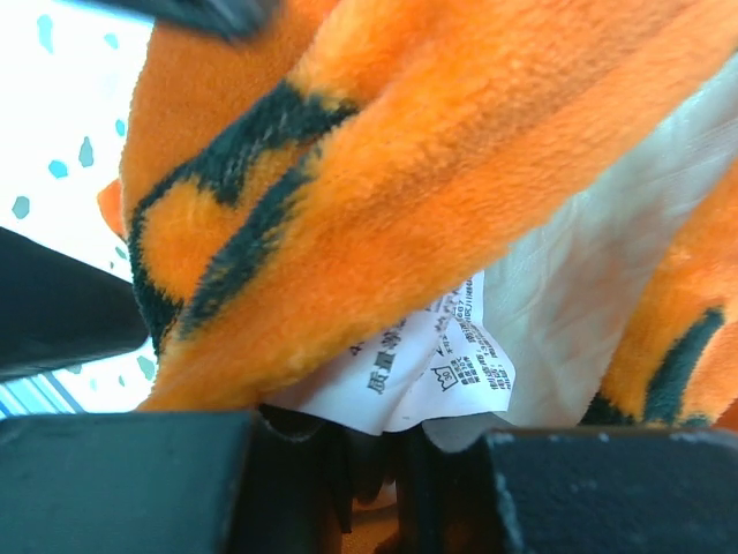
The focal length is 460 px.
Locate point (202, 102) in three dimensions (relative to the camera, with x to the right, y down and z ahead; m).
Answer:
(-0.028, -0.028, 0.070)

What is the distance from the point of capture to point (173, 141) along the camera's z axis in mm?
73

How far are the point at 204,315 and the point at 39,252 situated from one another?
0.197 feet

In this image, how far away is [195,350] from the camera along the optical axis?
6.4 centimetres

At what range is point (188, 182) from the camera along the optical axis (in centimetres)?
7.0

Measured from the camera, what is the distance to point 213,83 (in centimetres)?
6.9

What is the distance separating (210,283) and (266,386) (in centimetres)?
1.7

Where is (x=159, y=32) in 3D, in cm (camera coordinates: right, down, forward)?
(-3.5, -4.0, 7.1)

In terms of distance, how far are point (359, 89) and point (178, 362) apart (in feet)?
0.149

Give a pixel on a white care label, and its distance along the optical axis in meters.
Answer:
(444, 359), 0.087 meters

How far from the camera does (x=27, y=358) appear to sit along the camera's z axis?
0.084m

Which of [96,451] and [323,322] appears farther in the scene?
[323,322]

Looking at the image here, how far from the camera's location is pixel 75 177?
26.6cm

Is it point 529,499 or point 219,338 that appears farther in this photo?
point 219,338

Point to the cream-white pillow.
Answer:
[611, 266]

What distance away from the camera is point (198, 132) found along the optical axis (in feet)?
0.235

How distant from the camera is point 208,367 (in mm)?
64

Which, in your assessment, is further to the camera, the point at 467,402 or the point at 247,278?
the point at 467,402
